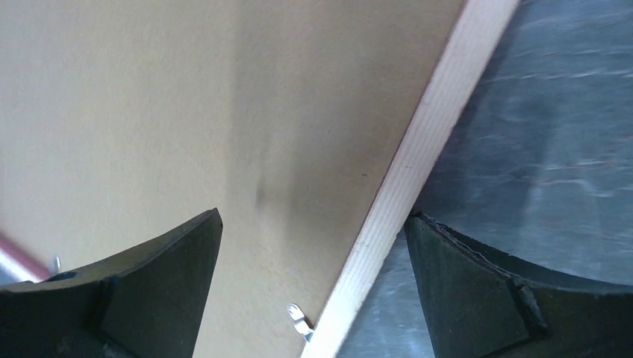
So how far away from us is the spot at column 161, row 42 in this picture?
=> ~180mm
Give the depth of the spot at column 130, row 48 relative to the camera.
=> ~189mm
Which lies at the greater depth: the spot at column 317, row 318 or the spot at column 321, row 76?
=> the spot at column 317, row 318
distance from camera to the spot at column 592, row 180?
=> ~124mm
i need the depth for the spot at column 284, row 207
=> ~173mm
